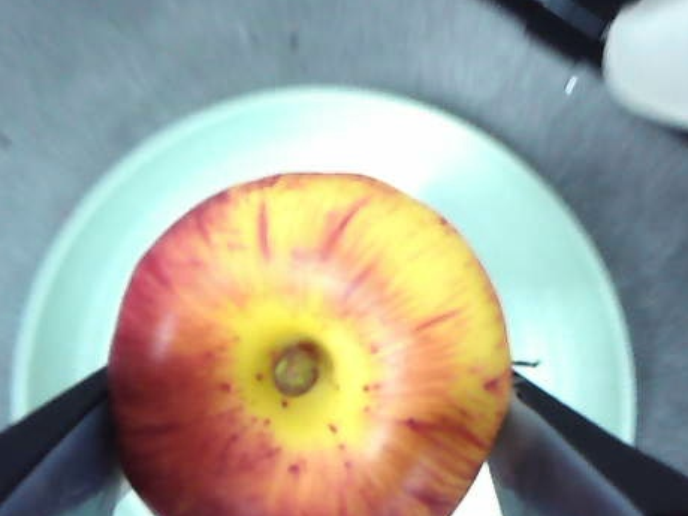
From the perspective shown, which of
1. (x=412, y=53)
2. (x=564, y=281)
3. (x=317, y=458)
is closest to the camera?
(x=317, y=458)

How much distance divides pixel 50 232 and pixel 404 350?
0.198m

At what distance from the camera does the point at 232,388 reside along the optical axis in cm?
10.3

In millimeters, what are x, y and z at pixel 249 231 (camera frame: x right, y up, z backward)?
(-15, 4, -106)

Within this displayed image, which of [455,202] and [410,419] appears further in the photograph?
[455,202]

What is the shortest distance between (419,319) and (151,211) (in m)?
0.159

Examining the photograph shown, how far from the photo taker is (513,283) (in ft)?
0.787

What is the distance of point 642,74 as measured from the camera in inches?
7.61

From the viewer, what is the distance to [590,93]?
256 millimetres

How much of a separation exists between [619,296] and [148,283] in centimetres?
19.1

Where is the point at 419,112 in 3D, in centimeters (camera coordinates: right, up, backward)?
(2.6, 5.0, -23.3)

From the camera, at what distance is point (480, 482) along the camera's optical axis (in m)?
0.235

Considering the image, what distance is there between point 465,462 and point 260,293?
0.135ft

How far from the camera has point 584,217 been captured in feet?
0.821

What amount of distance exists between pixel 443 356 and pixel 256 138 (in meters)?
0.154

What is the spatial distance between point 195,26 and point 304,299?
0.196 m

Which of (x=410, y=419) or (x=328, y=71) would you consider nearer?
(x=410, y=419)

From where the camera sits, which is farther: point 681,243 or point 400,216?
point 681,243

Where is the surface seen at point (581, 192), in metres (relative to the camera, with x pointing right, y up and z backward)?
(0.086, 0.024, -0.251)

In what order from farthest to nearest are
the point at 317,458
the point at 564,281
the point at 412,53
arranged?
the point at 412,53, the point at 564,281, the point at 317,458

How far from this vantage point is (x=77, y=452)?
0.332ft

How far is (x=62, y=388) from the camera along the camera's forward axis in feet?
0.769

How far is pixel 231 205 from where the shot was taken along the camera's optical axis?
10.9cm
